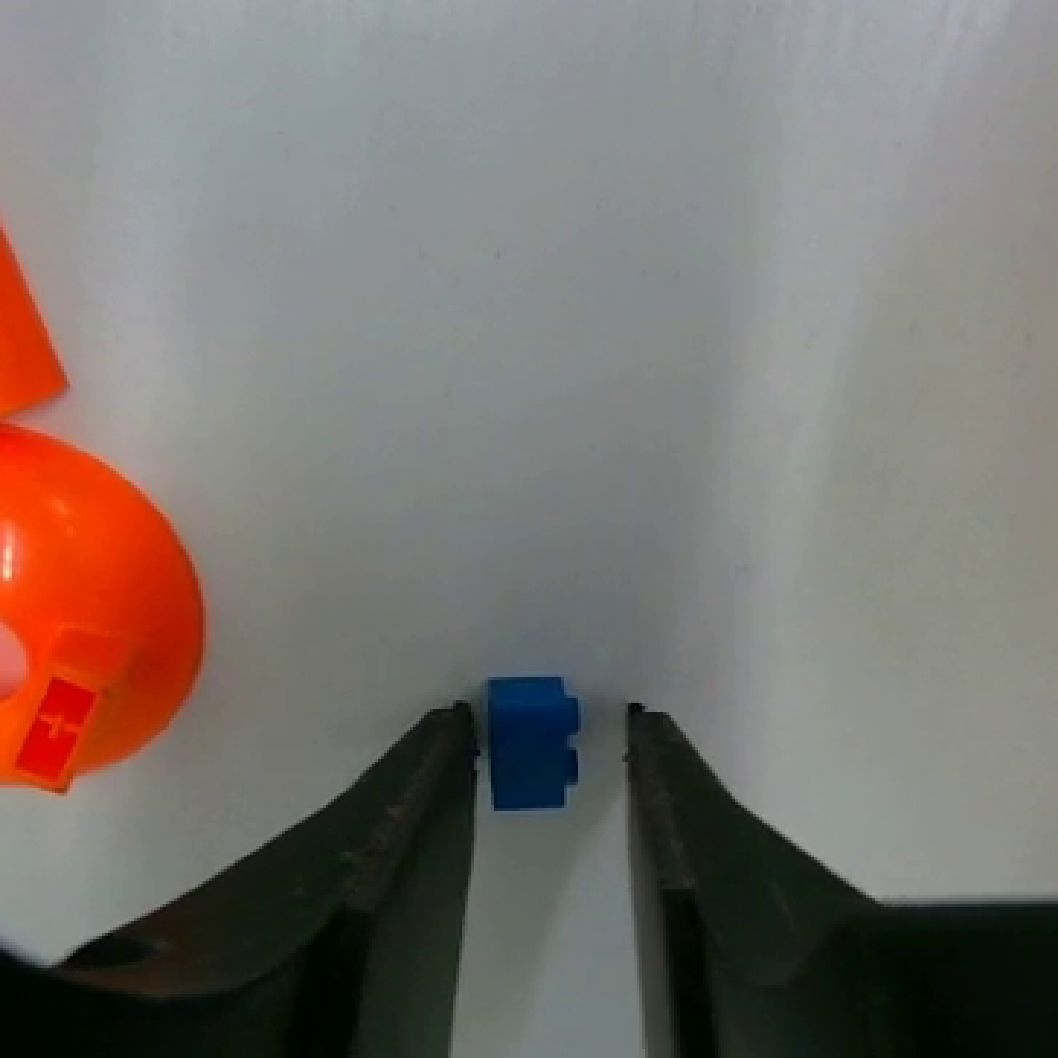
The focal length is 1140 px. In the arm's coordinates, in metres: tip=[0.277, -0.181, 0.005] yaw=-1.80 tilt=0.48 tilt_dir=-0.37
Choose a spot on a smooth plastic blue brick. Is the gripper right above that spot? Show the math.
Smooth plastic blue brick: at (533, 713)
Spot straight below the gripper: (546, 738)
Offset right in the picture ≈ -0.002 m
Offset up in the picture ≈ 0.005 m
Picture right, in the arm's axes = (cos(yaw), sin(yaw)) = (cos(-1.80), sin(-1.80)) = (-0.227, -0.974)
Picture up, in the arm's axes = (-sin(yaw), cos(yaw)) = (0.974, -0.227)
Move = offset right × picture right + offset up × picture up = -0.002 × (-0.227, -0.974) + 0.005 × (0.974, -0.227) = (0.005, 0.001) m
Goal = tip + move = (0.277, -0.181) + (0.005, 0.001) = (0.282, -0.180) m
Distance to move = √(0.005² + 0.001²) = 0.005 m
Lined up (within 0.02 m)? 0.005 < 0.02, so yes
